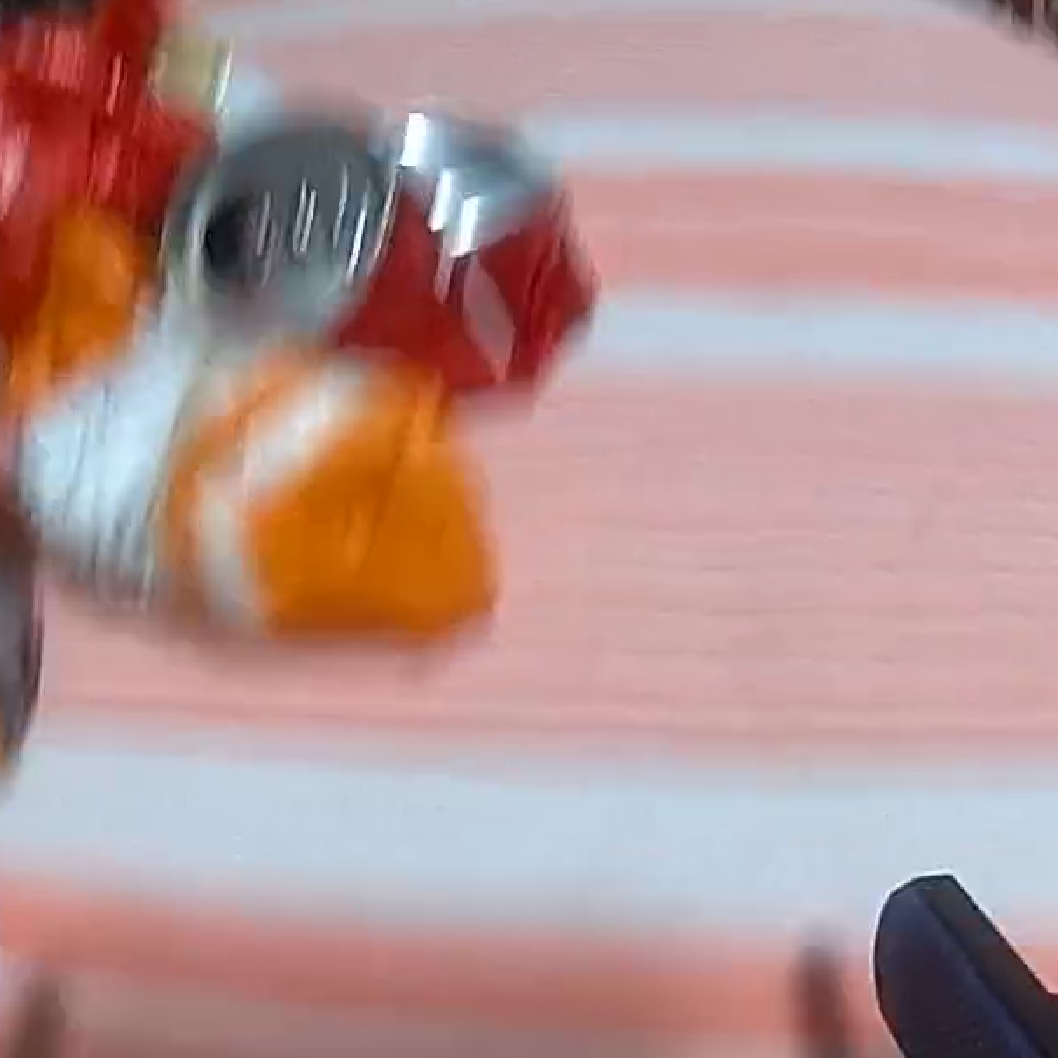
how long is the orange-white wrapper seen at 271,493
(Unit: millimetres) About 79 millimetres.
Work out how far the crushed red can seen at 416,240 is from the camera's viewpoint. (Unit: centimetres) About 19.3 centimetres.
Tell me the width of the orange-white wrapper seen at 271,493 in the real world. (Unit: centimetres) About 4.6 centimetres.
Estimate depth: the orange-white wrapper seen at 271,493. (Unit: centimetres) About 16.1 centimetres.
